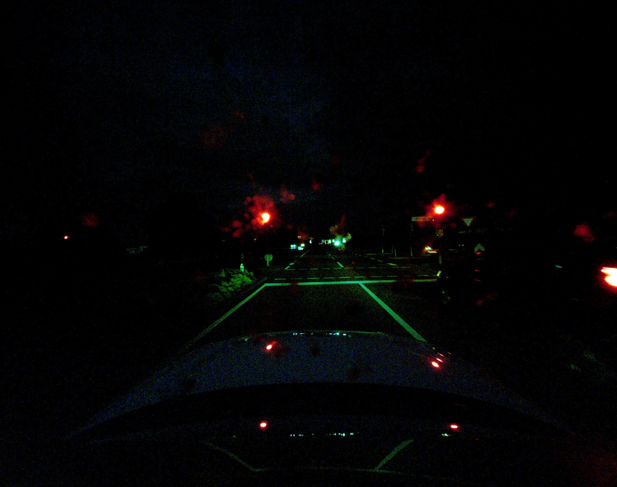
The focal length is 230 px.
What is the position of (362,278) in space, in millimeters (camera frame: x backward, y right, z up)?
(-9436, 2044, -1485)

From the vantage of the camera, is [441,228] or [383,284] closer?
[383,284]

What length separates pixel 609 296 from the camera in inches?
88.9

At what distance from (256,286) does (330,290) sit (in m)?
2.73

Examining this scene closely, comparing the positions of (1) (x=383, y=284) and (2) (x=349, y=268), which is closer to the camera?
(1) (x=383, y=284)

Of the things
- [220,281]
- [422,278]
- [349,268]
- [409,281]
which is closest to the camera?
[220,281]

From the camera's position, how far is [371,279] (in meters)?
9.21

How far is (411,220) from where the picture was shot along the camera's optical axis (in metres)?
21.7

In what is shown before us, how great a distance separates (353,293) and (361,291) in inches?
18.1

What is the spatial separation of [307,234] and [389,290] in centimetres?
3242

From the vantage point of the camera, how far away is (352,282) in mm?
8746

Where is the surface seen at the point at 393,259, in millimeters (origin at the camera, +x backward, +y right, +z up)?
(-20359, 7138, -1497)

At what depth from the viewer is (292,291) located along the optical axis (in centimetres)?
732

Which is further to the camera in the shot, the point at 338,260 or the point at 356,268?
the point at 338,260

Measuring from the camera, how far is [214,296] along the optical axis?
5.44 metres

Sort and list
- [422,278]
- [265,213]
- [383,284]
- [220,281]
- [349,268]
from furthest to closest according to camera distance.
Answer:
[265,213] → [349,268] → [422,278] → [383,284] → [220,281]

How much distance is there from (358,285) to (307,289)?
6.09 ft

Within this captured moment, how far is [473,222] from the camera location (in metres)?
14.2

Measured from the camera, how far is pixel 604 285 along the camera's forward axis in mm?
2353

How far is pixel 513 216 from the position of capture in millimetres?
13037

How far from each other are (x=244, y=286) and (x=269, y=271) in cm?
536

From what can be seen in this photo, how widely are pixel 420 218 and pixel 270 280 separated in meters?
17.2

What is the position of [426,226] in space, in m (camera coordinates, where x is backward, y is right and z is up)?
(-14.37, 7.07, 0.99)
